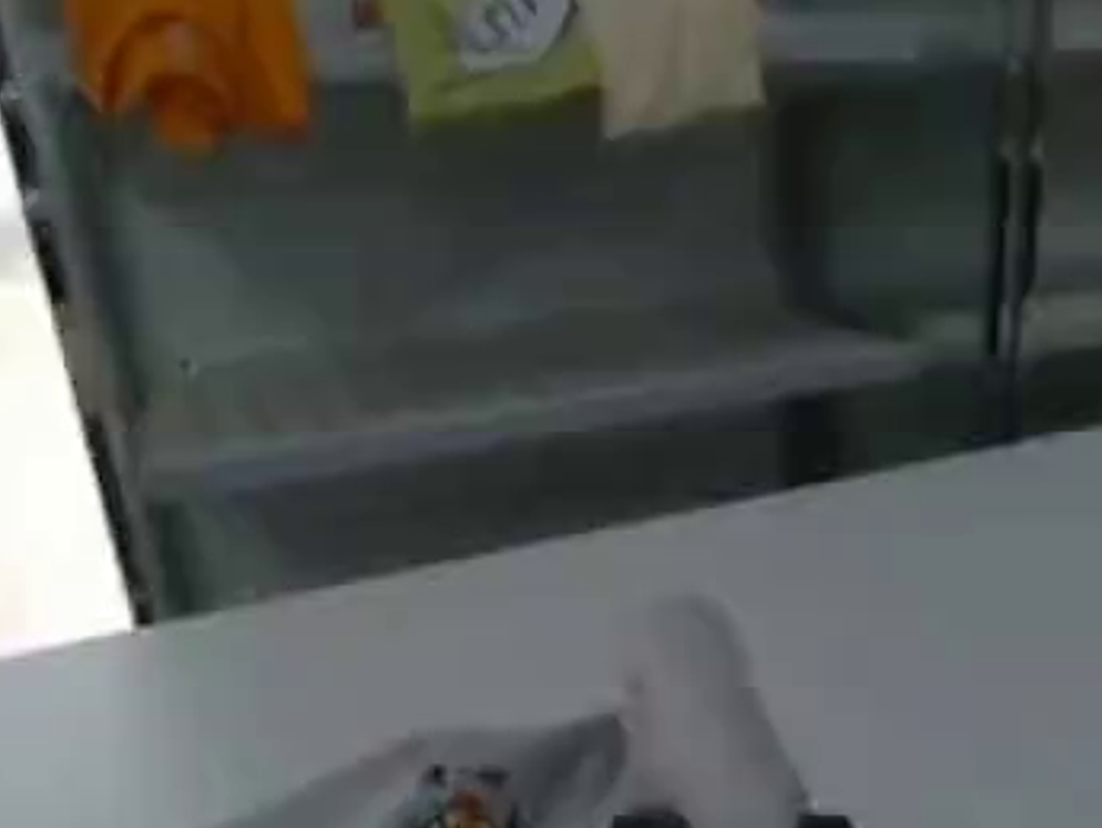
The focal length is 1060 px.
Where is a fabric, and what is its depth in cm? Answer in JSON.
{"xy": [193, 55], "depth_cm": 88.2}
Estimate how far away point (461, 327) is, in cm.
144.6
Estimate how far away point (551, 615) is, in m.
0.513
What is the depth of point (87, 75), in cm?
87.7
